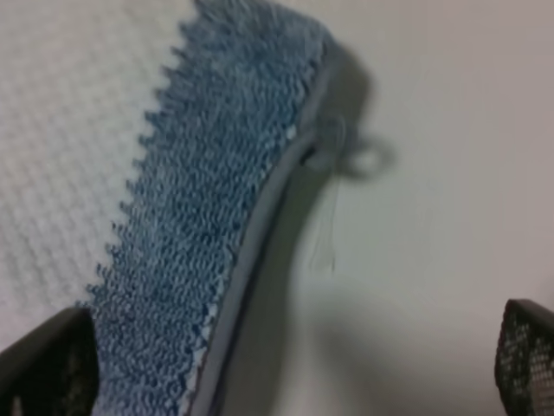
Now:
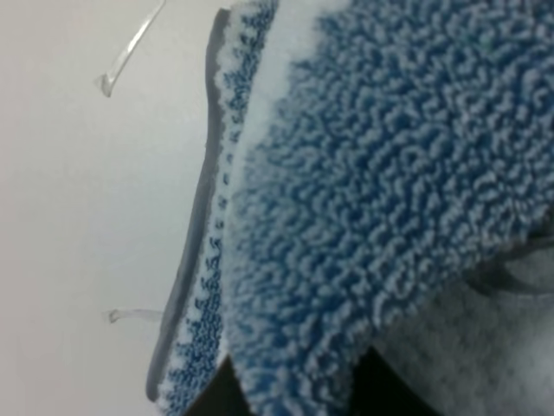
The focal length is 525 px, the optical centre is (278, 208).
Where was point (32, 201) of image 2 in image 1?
out of view
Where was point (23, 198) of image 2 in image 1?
out of view
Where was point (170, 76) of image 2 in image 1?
out of view
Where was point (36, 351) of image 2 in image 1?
out of view
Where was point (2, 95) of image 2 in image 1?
out of view
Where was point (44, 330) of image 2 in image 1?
out of view
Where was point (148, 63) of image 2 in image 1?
out of view
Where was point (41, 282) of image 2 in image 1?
out of view
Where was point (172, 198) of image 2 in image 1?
out of view
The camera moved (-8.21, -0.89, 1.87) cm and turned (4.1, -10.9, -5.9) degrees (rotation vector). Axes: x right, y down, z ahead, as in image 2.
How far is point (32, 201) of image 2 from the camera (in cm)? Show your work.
Same point in image 1: out of view, so can't triangulate
Estimated depth ≈ 24.5 cm
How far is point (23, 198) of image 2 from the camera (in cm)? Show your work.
Same point in image 1: out of view, so can't triangulate
Estimated depth ≈ 24.6 cm
